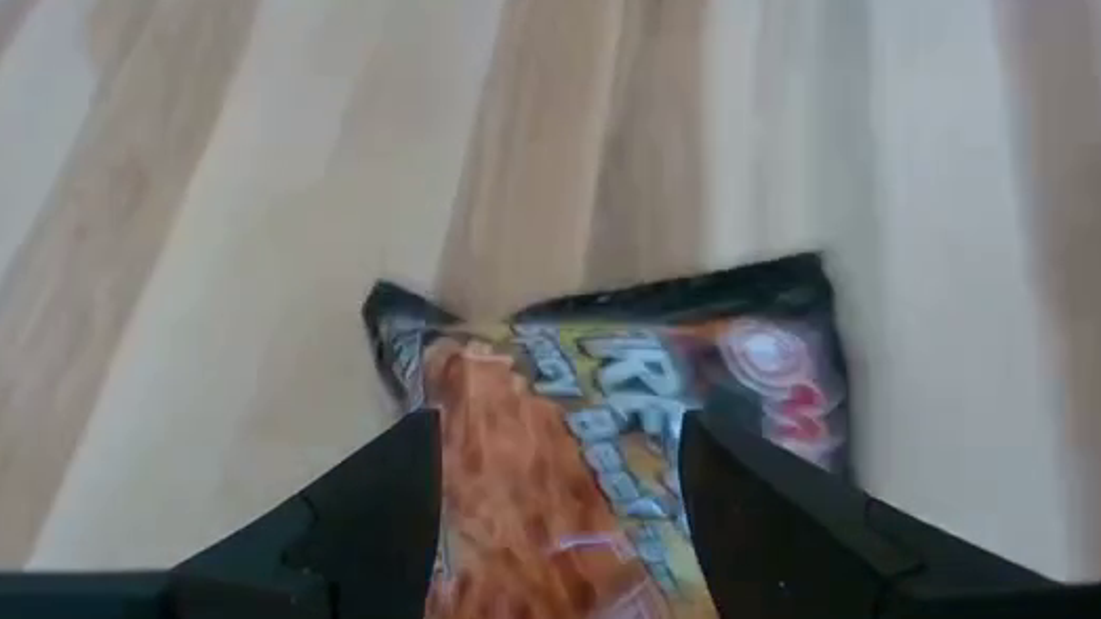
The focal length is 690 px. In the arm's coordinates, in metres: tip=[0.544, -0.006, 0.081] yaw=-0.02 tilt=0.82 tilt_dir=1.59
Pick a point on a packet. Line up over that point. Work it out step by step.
Packet: pixel (569, 603)
Going straight down, the gripper lands at: (555, 512)
Error right in the picture: about 0.002 m
Error up in the picture: about -0.020 m
Picture right, in the arm's axes = (cos(yaw), sin(yaw)) = (cos(-0.02), sin(-0.02)) = (1.000, -0.020)
Picture up, in the arm's axes = (-sin(yaw), cos(yaw)) = (0.020, 1.000)
Move = error right * picture right + error up * picture up = 0.002 * (1.000, -0.020) + (-0.020) * (0.020, 1.000) = (0.002, -0.020) m
Goal = tip + move = (0.544, -0.006) + (0.002, -0.020) = (0.546, -0.026) m
Distance to move = sqrt(0.002^2 + (-0.020)^2) = 0.02010 m
Lined up before the move (within 0.02 m)? 0.02010 >= 0.02, so no
